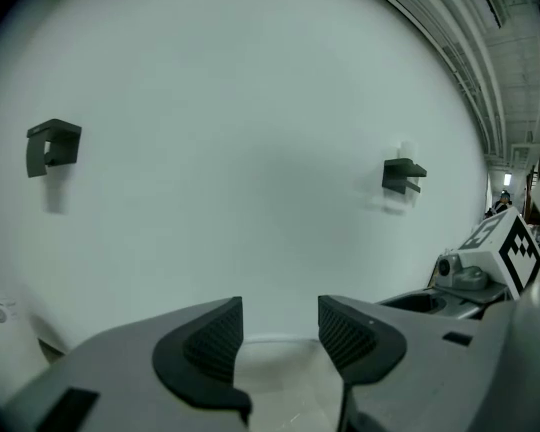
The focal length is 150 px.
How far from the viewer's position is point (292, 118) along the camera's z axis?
0.361m

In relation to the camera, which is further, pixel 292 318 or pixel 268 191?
pixel 292 318

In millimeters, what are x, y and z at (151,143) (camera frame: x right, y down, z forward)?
(-285, -175, 298)

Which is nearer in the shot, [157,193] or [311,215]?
[157,193]

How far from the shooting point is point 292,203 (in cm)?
39.5

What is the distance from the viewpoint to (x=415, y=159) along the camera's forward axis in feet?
1.353

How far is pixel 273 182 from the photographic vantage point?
1.234 ft

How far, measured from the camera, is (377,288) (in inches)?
21.06

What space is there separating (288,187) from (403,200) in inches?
20.81

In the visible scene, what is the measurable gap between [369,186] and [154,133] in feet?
2.098

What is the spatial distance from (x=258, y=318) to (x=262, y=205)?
13.96 inches

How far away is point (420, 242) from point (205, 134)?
3.455 ft

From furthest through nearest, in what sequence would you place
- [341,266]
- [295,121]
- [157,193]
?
[341,266]
[295,121]
[157,193]

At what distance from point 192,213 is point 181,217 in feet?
0.096

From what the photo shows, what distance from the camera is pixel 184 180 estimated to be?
33.0cm

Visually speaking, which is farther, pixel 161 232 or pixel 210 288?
pixel 210 288

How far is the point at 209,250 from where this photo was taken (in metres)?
0.364

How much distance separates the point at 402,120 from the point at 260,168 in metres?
0.663

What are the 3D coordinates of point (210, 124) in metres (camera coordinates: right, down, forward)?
(-0.144, -0.218, 0.323)

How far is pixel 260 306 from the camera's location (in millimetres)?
417

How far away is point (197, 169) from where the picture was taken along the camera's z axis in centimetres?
33.3

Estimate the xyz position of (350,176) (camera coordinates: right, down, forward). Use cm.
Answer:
(24.7, -12.6, 42.4)

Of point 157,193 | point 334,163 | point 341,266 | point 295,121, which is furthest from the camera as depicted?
point 341,266
